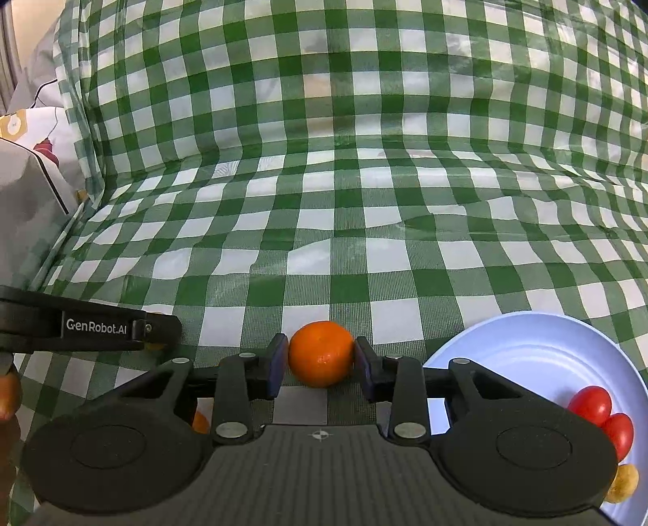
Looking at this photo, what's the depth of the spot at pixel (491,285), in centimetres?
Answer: About 20.2 cm.
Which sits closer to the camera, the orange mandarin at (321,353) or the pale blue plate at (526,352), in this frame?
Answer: The orange mandarin.
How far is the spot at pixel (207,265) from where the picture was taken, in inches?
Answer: About 9.4 in.
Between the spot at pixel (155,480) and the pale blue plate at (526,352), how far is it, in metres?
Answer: About 0.202 m.
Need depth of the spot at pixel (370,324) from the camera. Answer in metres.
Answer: About 0.195 m.
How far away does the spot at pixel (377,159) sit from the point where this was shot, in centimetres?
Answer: About 32.6 cm.
